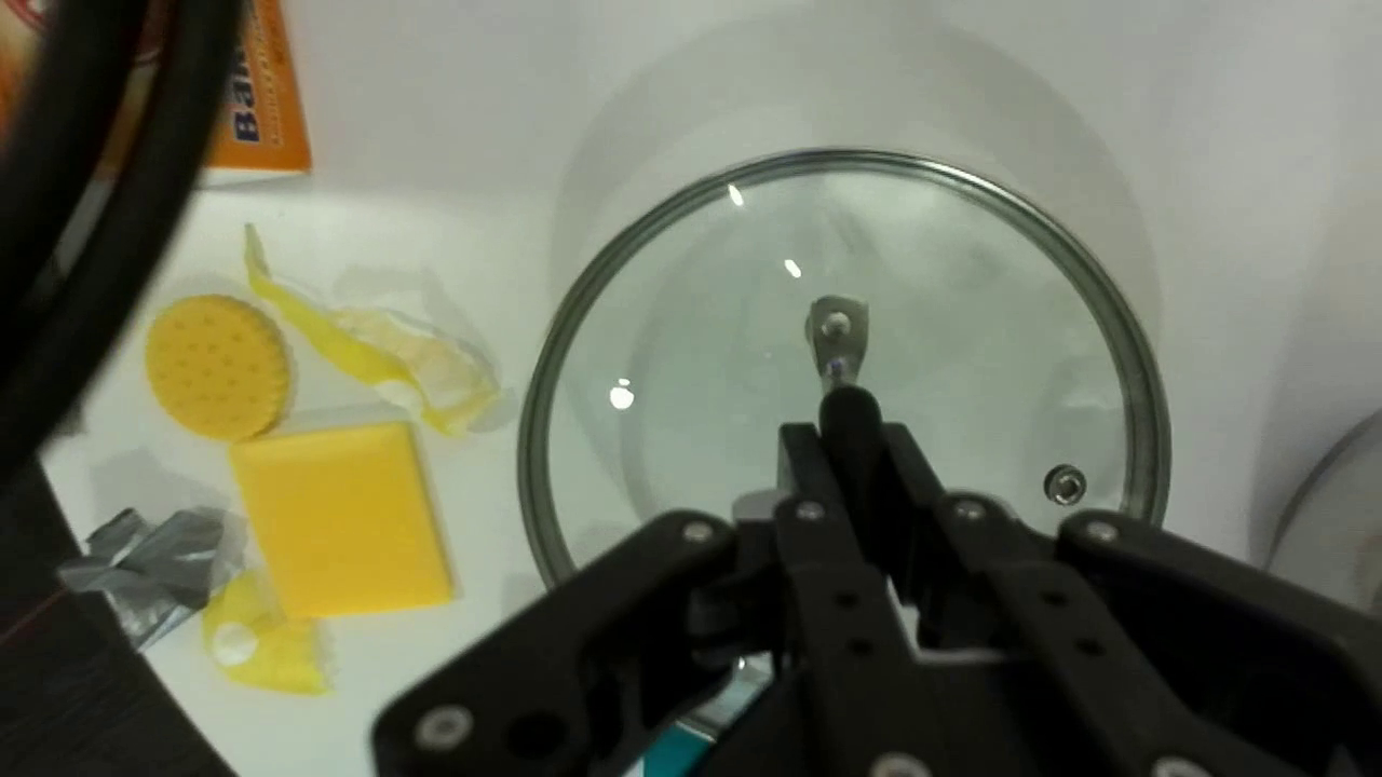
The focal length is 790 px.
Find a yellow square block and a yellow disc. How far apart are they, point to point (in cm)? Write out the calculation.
Yellow square block: at (333, 489), depth ≈ 26.6 cm
Yellow disc: at (213, 349), depth ≈ 25.7 cm
Gap across the image ≈ 5.8 cm
Depth gap = 26.6 - 25.7 = 0.9 cm
Straight-line distance = sqrt(gap across the image^2 + depth gap^2) = sqrt(5.8^2 + 0.9^2) = 5.9 cm
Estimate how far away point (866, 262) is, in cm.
22.1
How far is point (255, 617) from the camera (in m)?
0.282
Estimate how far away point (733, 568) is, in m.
0.120
